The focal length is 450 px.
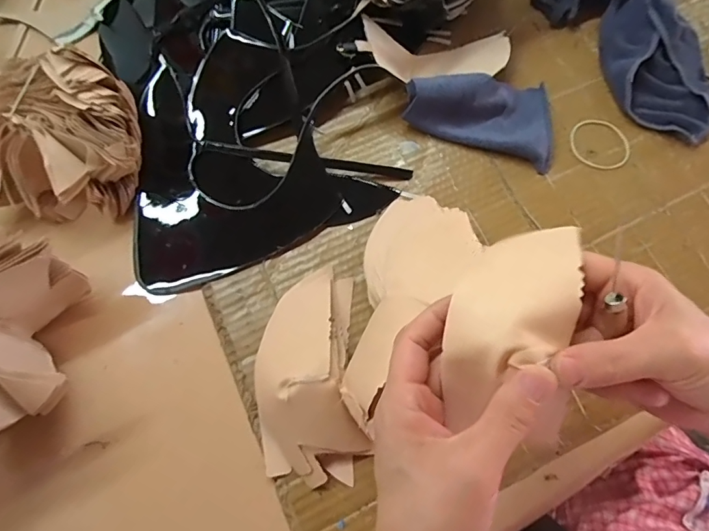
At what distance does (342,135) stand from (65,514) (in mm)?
383

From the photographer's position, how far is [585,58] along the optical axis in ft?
1.528

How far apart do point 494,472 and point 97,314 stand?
0.348 meters

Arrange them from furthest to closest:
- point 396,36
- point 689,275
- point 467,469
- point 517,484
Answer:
point 396,36 → point 689,275 → point 517,484 → point 467,469

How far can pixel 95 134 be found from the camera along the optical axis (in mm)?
379

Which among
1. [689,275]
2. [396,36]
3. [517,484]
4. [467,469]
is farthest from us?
[396,36]

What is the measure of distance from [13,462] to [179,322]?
0.524 feet

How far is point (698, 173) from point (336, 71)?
0.357m

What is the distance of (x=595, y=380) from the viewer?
21.2 cm

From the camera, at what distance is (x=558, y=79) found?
0.455 m

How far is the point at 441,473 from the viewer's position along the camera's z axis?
194 millimetres

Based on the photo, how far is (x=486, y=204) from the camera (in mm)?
410

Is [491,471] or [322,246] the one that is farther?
[322,246]

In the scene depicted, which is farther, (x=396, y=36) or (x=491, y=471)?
(x=396, y=36)

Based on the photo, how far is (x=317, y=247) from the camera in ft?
1.338

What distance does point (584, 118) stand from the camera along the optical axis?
44.0 cm

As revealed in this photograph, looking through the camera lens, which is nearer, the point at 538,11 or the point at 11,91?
the point at 11,91

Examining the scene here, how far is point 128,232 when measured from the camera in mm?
435

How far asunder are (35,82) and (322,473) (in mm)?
405

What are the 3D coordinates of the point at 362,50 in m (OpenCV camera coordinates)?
(0.008, -0.201, 0.423)

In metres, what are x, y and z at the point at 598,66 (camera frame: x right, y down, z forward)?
(0.254, -0.207, 0.460)

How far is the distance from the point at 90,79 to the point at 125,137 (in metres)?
0.057

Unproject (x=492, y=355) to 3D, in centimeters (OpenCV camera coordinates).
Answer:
(6.9, 4.5, 22.2)
